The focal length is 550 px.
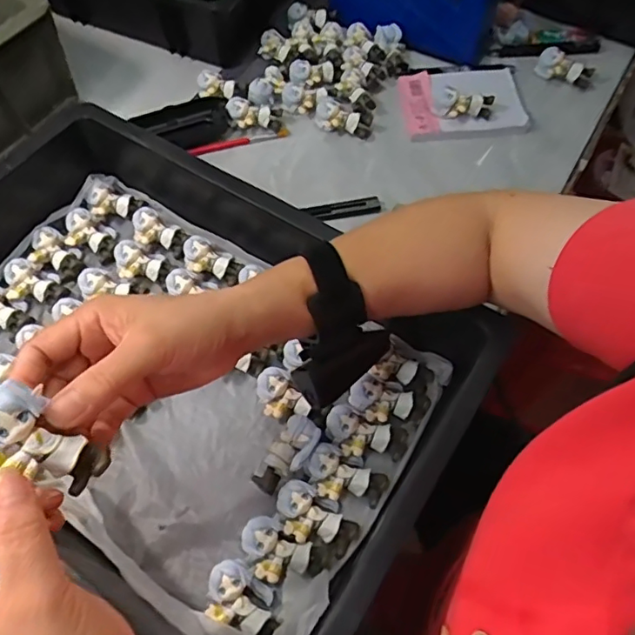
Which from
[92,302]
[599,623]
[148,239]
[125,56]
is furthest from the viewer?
[125,56]

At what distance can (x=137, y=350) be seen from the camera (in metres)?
0.27

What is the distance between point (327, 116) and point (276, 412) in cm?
30.3

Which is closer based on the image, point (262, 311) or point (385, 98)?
point (262, 311)

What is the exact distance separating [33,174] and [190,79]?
0.695 ft

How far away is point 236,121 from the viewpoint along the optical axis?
56.3 centimetres

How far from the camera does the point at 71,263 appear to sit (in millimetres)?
488

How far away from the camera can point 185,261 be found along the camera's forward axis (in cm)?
49.4

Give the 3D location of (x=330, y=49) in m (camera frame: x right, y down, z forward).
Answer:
(0.014, -0.280, 0.570)

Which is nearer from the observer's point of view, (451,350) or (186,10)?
(451,350)

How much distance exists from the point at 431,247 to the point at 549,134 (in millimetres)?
270

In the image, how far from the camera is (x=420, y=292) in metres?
0.35

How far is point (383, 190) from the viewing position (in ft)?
1.72

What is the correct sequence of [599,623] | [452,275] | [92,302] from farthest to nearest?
[452,275] → [92,302] → [599,623]

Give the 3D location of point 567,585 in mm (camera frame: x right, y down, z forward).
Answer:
(111, 119, 242)

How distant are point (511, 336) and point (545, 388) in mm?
55

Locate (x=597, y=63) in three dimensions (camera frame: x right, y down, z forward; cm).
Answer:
(27.0, -24.6, 52.7)

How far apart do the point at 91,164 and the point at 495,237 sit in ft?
1.24

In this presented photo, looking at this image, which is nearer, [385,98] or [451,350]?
[451,350]

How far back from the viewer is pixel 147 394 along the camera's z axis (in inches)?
12.53

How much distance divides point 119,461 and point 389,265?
25.4 cm

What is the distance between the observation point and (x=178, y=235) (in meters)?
0.50

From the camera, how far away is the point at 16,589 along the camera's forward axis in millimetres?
204
